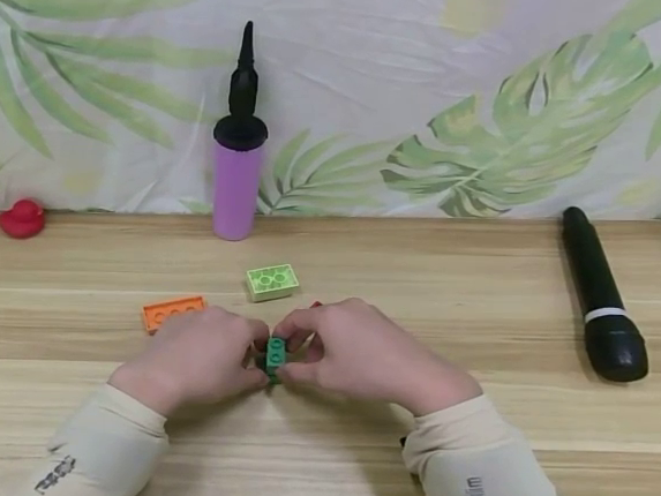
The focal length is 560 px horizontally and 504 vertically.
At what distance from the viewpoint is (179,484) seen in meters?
0.454

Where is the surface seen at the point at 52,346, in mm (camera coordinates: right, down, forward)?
(-268, 109, 504)

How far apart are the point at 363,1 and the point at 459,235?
14.24 inches

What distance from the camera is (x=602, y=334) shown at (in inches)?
23.76

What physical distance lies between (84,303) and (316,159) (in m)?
0.294

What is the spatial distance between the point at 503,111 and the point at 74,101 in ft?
1.321

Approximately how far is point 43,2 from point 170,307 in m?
0.326

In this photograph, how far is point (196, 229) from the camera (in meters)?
0.654

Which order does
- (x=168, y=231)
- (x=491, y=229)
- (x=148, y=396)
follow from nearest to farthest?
(x=148, y=396) → (x=168, y=231) → (x=491, y=229)

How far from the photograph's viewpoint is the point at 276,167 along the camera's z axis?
2.010 feet

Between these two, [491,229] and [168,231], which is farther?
[491,229]

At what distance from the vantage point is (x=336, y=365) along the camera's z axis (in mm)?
447

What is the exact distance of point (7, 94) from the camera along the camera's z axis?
1.419ft

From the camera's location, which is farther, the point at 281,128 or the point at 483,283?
the point at 483,283

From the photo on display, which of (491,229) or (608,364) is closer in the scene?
(608,364)

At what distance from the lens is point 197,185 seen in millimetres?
631

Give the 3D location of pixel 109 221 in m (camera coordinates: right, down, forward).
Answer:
(-0.259, -0.035, 0.627)

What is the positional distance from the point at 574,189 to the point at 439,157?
0.641 feet

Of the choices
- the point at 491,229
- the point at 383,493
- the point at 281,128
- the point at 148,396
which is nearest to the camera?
the point at 148,396

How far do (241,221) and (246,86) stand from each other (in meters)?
0.188

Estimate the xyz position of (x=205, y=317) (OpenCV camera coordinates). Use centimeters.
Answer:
(-10.1, 6.4, 45.2)

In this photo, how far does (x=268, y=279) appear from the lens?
1.937 ft

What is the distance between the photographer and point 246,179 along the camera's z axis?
56.8 cm
